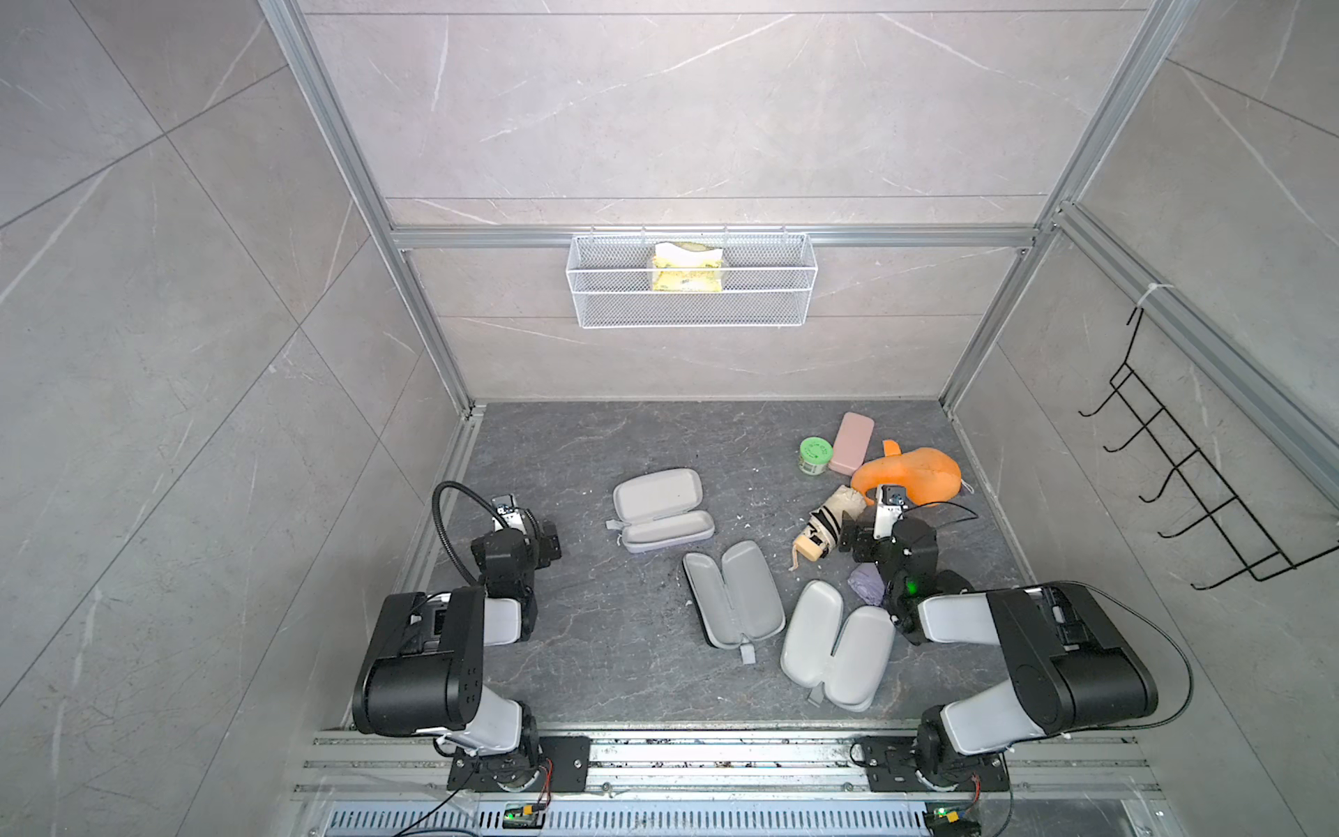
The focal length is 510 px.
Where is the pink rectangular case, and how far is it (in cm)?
(854, 437), 112.8 cm
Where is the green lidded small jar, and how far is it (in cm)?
(815, 453), 107.2 cm
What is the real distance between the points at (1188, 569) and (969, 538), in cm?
32.9
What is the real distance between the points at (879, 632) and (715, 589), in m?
0.291
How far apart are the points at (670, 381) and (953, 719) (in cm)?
85.8
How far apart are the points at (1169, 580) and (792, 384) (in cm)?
74.3
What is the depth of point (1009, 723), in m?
0.538
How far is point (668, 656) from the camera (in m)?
0.856
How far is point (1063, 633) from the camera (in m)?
0.516
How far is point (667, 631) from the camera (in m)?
0.883
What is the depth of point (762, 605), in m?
0.907
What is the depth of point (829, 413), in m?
1.214
